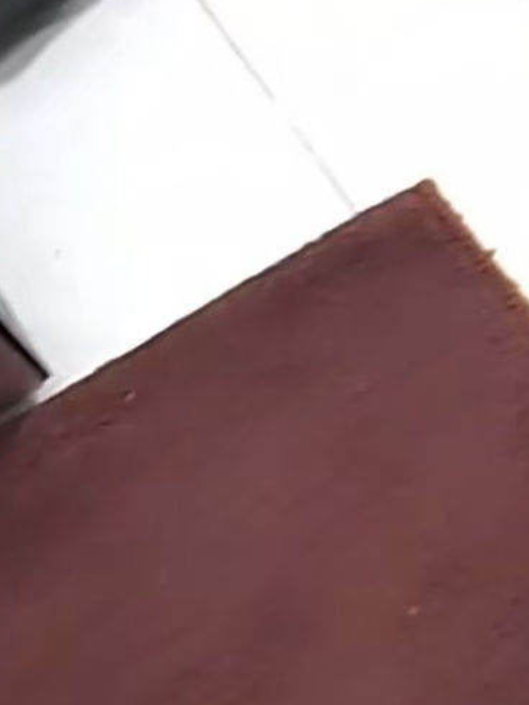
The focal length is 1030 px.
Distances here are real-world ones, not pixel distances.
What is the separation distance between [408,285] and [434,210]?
0.96 inches

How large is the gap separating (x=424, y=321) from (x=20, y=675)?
0.133 m

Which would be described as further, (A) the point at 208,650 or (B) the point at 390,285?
(B) the point at 390,285

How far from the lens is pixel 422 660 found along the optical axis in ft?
0.809

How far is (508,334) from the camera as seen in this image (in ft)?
0.892

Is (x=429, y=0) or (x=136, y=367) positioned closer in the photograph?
(x=136, y=367)

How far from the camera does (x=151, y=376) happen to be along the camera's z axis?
0.286 metres

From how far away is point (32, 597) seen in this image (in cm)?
26.4

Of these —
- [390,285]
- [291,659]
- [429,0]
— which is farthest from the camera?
[429,0]

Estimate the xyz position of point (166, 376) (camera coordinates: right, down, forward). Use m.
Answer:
(-0.026, 0.006, 0.285)

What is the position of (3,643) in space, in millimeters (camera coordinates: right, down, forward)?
(-62, 70, 262)

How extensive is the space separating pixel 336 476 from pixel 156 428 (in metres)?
0.050

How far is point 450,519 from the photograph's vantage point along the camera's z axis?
0.839 feet

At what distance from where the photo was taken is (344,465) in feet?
0.863

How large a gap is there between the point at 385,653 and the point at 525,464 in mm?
57

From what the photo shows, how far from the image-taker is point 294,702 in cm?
24.7

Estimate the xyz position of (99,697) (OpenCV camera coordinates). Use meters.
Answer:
(-0.038, 0.081, 0.254)

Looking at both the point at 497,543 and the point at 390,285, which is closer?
the point at 497,543

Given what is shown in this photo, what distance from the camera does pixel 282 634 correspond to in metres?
0.253

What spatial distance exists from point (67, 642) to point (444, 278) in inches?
5.27

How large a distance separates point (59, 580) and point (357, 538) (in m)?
0.074

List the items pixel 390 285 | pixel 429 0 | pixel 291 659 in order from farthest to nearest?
pixel 429 0 → pixel 390 285 → pixel 291 659

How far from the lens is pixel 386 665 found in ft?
0.812
